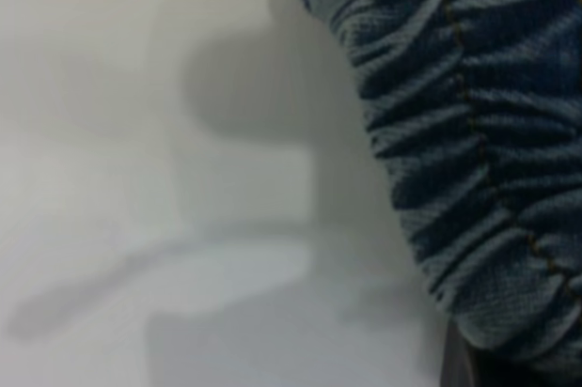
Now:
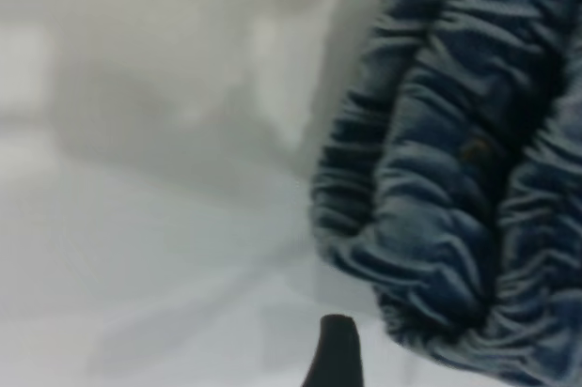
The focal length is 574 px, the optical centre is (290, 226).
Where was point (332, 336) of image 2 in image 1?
on the gripper
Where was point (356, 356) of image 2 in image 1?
on the gripper
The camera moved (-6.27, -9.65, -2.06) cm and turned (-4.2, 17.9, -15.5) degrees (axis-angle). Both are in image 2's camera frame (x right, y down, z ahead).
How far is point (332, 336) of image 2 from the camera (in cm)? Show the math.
Same point in image 1: it moves with the camera, so can't triangulate
Depth by eye ≈ 11.5 cm
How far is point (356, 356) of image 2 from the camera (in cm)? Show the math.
Same point in image 1: it moves with the camera, so can't triangulate
Depth by eye ≈ 10.6 cm
